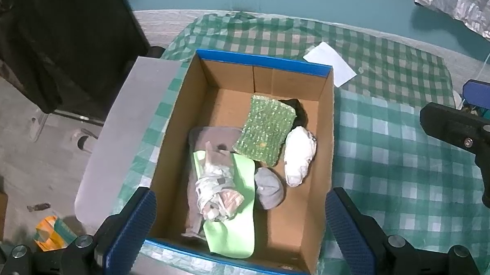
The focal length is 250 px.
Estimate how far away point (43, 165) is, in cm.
121.9
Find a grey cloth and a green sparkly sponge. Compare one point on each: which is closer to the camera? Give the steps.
Grey cloth: at (269, 184), depth ≈ 36.9 cm
Green sparkly sponge: at (269, 121), depth ≈ 41.3 cm
Compare the depths: 36.9 < 41.3
Answer: grey cloth
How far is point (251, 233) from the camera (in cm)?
32.2
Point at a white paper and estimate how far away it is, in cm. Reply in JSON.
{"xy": [323, 55], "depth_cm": 90.7}
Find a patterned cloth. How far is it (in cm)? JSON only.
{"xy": [419, 186], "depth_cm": 37.8}
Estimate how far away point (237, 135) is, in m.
0.42
